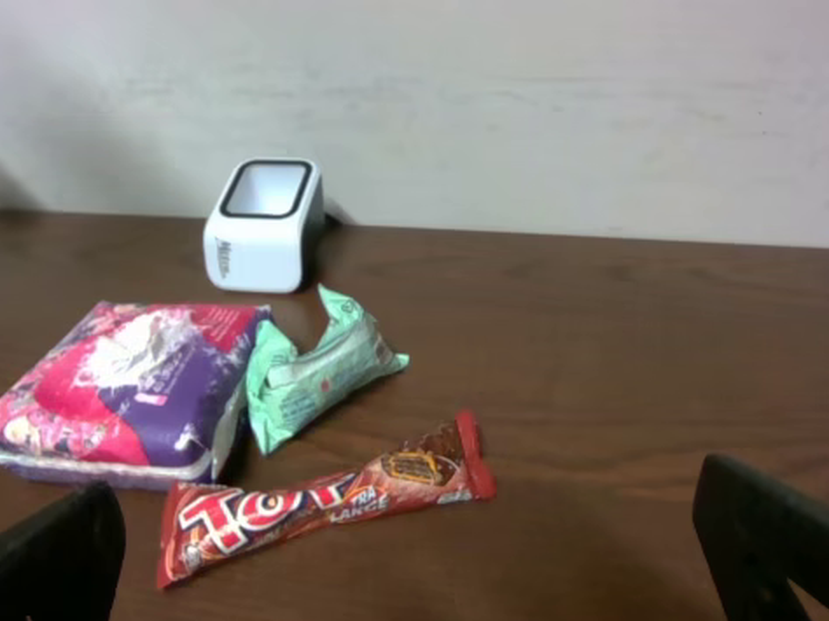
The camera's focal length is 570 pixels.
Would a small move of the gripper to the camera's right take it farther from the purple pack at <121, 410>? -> Yes
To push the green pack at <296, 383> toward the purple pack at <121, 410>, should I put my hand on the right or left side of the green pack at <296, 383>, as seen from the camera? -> Right
